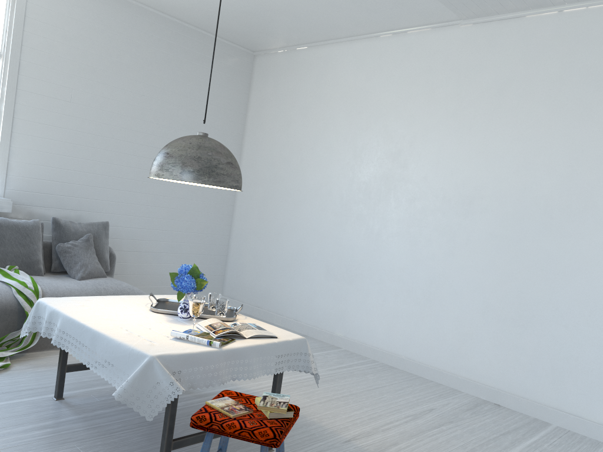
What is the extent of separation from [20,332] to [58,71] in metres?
2.94

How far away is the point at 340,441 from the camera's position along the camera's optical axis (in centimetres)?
356

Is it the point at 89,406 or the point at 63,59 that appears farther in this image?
the point at 63,59

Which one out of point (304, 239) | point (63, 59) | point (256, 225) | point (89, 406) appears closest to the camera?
point (89, 406)

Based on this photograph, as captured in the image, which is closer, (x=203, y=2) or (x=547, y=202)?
(x=547, y=202)

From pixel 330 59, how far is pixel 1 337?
15.5ft

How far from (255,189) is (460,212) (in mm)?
3100

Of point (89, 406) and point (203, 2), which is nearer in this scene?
point (89, 406)

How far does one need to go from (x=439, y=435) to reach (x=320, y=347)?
88.7 inches

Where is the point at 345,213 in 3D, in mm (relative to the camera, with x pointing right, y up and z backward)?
(523, 257, -6223)

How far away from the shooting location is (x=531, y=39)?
4.87 m

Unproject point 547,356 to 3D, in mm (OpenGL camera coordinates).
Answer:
(2166, -1071, -4599)

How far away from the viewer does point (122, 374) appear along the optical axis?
268 centimetres

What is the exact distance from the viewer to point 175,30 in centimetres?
658

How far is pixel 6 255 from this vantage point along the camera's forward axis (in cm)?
486

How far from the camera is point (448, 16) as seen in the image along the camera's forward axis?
5.28m

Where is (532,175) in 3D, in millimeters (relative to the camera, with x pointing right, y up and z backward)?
(2118, 554, -4785)

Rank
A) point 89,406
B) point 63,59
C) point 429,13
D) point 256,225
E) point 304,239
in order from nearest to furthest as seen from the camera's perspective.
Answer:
point 89,406
point 429,13
point 63,59
point 304,239
point 256,225

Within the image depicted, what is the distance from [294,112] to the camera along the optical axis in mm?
6909

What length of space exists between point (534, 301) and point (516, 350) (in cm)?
49

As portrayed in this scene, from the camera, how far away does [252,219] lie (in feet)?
24.0

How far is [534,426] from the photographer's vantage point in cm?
438

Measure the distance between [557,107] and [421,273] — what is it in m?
2.03
